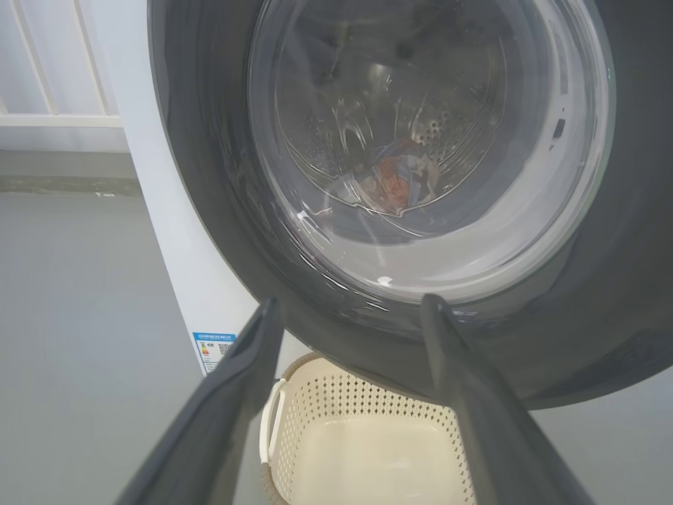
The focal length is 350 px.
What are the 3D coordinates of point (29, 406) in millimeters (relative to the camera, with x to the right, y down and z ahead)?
(-501, 251, 572)

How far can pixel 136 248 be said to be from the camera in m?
0.865

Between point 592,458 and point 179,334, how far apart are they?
744 mm

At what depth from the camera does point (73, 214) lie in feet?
3.127

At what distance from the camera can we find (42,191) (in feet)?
3.368

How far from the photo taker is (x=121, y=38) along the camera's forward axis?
31.6cm

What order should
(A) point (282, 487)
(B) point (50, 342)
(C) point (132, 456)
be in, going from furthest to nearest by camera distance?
(B) point (50, 342) > (C) point (132, 456) > (A) point (282, 487)

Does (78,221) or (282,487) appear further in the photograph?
(78,221)

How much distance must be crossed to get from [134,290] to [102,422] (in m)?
0.300

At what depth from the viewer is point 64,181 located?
101.6 centimetres

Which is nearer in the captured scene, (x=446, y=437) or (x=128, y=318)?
(x=446, y=437)

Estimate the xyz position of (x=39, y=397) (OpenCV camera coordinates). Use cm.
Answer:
(-49.5, 24.2, 58.7)

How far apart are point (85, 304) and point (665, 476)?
1.081 metres

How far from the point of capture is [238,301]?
0.498 metres

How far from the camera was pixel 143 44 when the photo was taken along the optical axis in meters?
0.312

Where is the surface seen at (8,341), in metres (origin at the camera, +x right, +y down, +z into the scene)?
(-0.626, 0.170, 0.670)

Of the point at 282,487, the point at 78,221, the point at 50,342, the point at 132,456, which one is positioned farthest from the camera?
the point at 78,221

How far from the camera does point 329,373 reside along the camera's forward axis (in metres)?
0.514

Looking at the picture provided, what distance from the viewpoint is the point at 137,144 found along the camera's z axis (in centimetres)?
37.2

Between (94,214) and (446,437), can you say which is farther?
(94,214)

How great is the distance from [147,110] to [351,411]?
0.497 metres

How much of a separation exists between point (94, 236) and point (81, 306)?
0.766 feet

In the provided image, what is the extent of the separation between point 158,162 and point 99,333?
1.591 ft
